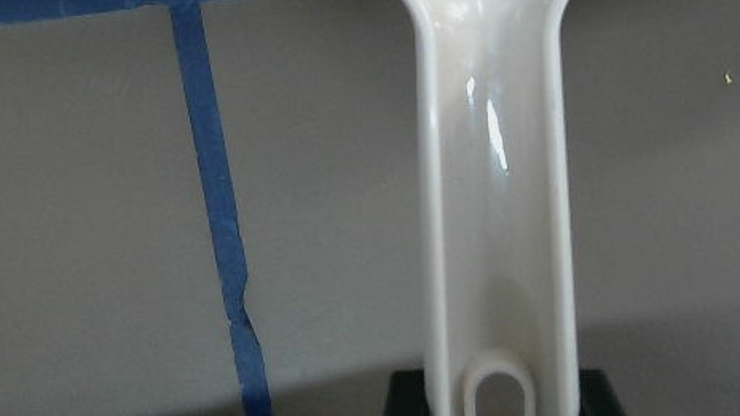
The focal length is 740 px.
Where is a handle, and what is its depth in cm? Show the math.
Pixel: (490, 74)
Edges: (426, 256), (569, 251)
Size in pixels = √((569 - 426)² + (256 - 251)²) = 143 px
Physical size ≈ 2.8 cm
Depth = focal length × physical size / size in pixels = 740 × 2.8 / 143 = 14.5 cm
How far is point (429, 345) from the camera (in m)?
0.14
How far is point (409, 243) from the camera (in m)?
0.25
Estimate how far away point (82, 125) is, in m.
0.24
